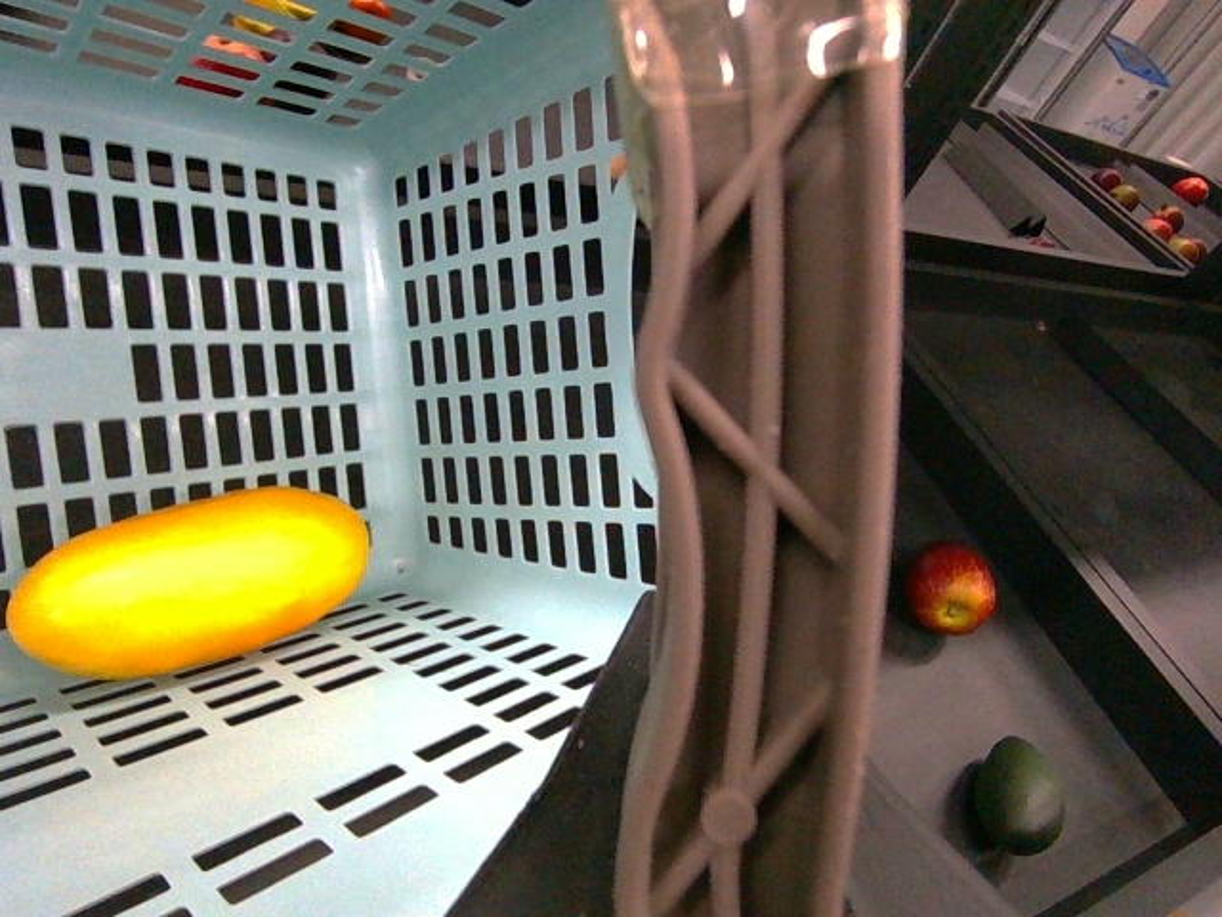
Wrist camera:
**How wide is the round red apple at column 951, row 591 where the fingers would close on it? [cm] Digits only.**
7.8

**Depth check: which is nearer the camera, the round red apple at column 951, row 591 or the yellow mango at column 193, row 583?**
yellow mango

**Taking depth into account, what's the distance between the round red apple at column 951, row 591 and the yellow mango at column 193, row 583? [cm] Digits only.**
63.7

